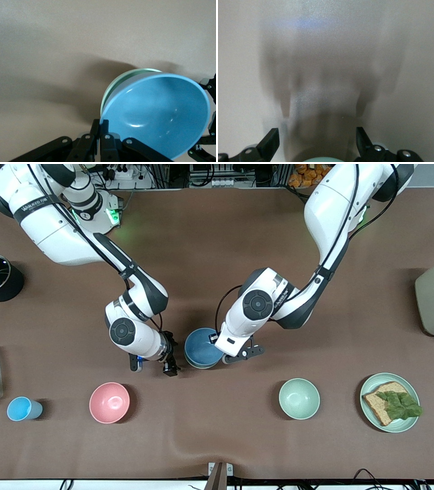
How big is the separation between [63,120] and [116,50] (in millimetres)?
163

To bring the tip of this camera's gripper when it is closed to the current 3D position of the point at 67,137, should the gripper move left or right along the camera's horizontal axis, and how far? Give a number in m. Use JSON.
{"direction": "left", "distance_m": 0.026}

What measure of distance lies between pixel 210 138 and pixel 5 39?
342mm

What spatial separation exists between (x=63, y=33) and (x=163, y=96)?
0.592 ft

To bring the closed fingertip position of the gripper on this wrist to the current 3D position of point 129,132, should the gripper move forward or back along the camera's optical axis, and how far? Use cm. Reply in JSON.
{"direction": "forward", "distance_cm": 2.9}

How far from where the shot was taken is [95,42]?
219 millimetres

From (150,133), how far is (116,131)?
52 millimetres

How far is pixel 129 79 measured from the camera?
0.14 metres

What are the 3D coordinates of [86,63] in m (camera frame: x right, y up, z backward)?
(-0.039, 0.032, -0.226)

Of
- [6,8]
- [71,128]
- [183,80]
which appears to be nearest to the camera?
[183,80]

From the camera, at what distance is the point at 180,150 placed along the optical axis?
16.2 cm

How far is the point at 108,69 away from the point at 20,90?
15.3 centimetres

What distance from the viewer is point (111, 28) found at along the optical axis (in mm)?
218

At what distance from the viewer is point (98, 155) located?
26.3 cm

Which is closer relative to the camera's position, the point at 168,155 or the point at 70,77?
the point at 168,155

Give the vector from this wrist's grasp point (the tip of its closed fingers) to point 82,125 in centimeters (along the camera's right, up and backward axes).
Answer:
(-4.1, -2.2, -9.1)

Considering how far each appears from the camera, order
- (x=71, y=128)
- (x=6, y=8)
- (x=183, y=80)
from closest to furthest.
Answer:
(x=183, y=80), (x=6, y=8), (x=71, y=128)

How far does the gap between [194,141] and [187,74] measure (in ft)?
0.50

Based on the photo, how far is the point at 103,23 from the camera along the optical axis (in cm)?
21.4

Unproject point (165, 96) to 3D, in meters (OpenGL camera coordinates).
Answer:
(0.080, -0.020, -0.185)

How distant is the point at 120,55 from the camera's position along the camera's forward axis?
9.15 inches

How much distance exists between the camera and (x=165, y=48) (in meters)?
0.24

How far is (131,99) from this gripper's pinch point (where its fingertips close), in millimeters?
62

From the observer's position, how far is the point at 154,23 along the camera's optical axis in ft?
0.75

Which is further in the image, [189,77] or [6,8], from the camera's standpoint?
[189,77]

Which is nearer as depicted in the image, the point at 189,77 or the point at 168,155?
the point at 168,155

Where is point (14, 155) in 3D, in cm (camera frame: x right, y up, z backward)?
(-17.9, -13.9, -24.6)
